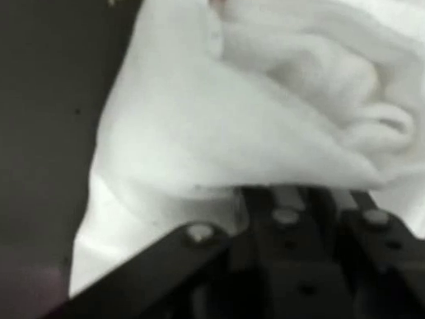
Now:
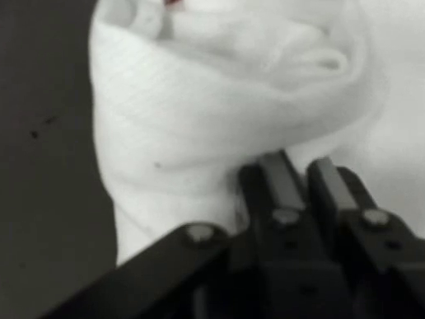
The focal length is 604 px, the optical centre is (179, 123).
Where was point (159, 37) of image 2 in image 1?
moved
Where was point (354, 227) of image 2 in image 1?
on the gripper
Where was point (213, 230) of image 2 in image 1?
on the gripper
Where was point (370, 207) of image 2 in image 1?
on the gripper
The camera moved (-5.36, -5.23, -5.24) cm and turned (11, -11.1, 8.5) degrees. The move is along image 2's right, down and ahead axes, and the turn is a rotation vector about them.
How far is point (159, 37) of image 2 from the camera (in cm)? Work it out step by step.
Match in image 1: it moved, so can't triangulate
Depth ≈ 15.4 cm
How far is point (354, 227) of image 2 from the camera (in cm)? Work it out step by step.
Match in image 1: it moves with the camera, so can't triangulate
Depth ≈ 12.8 cm
